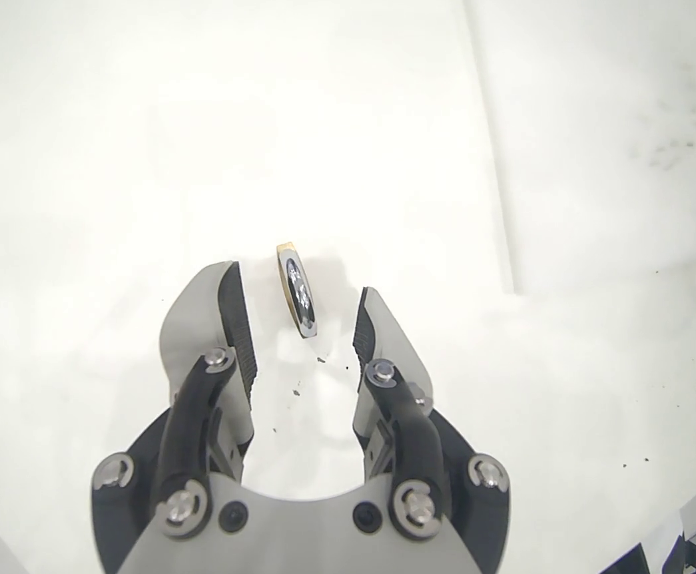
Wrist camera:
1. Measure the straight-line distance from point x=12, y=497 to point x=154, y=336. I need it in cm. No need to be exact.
14
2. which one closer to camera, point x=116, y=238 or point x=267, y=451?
point x=116, y=238
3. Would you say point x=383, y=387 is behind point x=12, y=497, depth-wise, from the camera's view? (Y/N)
N.
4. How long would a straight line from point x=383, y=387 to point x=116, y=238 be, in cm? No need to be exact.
16
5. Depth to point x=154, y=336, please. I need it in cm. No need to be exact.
16
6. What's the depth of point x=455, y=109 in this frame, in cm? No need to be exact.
19
